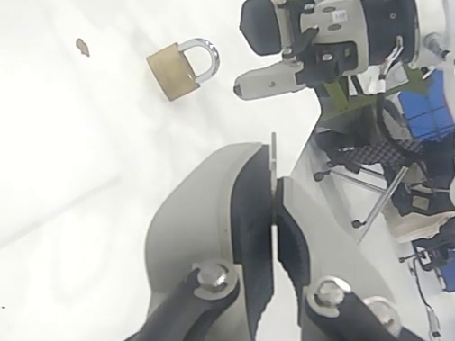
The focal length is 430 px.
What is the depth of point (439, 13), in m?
0.333
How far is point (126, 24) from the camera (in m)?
0.378
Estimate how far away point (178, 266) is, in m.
0.100
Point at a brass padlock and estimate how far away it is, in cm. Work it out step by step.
Location: (170, 68)
Endpoints: (176, 44), (197, 87)
Span in pixels = sqrt((197 - 176)^2 + (87 - 44)^2) = 48 px
Real span ≈ 4.2 cm
Depth = focal length * real span / span in pixels = 430 * 4.2 / 48 = 37.6 cm
